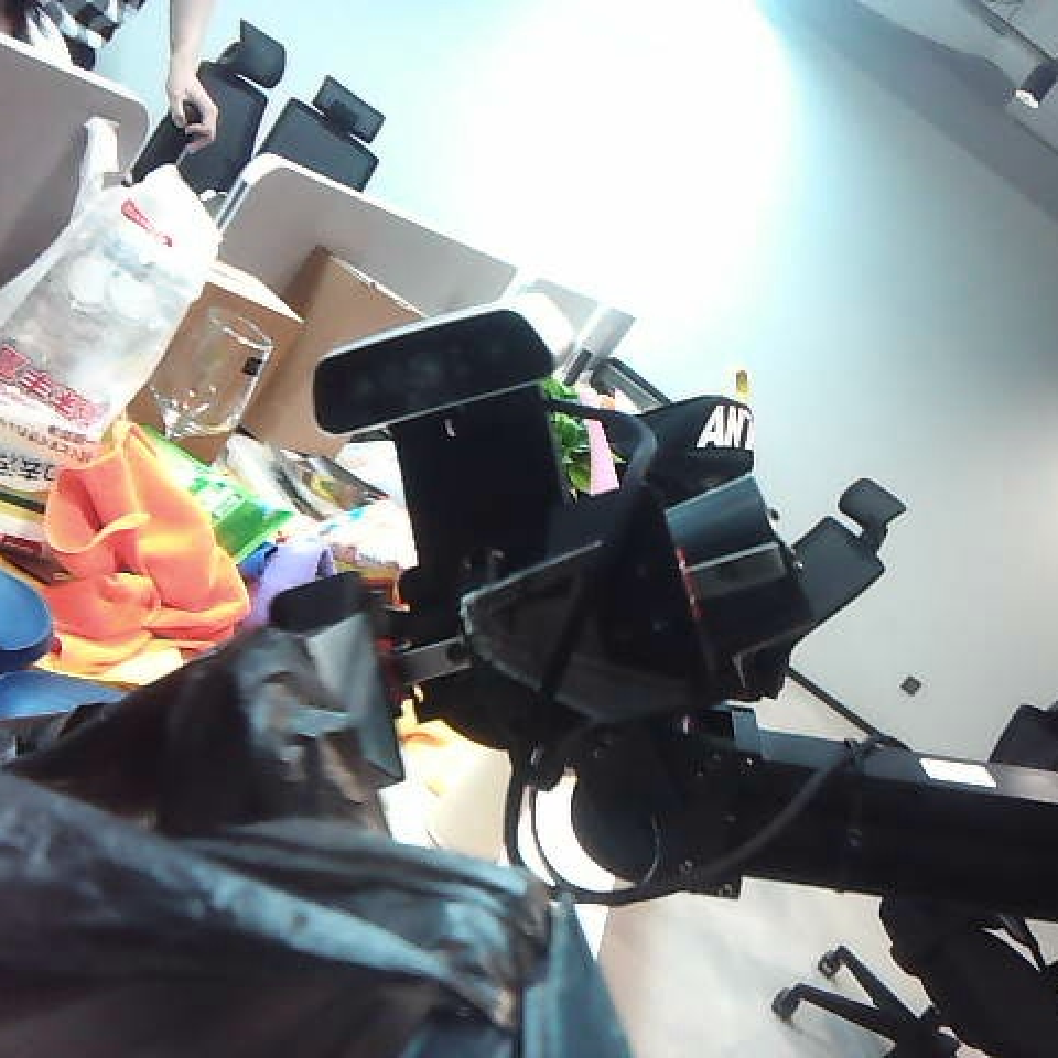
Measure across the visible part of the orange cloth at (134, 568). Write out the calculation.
Actual size ≈ 15.1 cm
Endpoints: (103, 442), (152, 637)
Apparent size = √((152 - 103)² + (637 - 442)²) = 201 px
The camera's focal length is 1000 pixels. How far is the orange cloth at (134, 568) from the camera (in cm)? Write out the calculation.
Depth = focal length · actual size / apparent size = 1000 · 15.1 / 201 = 75.1 cm
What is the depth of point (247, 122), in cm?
336.0
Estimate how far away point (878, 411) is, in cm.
506.4
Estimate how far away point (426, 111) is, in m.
4.83
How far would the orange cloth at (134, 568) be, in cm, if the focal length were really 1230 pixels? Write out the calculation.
Depth = focal length · actual size / apparent size = 1230 · 15.1 / 201 = 92.4 cm
